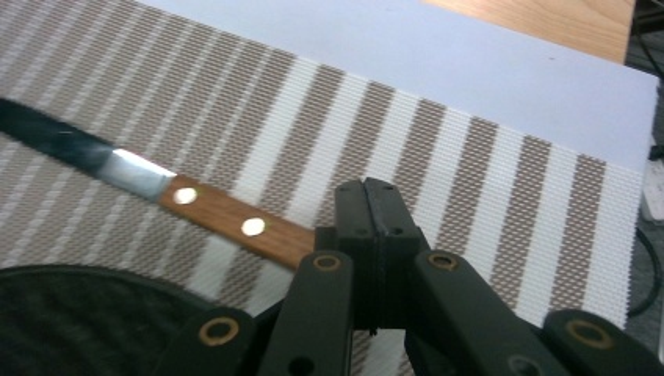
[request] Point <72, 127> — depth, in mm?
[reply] 134 mm
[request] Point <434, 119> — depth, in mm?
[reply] 139 mm
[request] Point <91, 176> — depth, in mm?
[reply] 130 mm
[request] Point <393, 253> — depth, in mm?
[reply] 79 mm
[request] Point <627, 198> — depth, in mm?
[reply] 132 mm
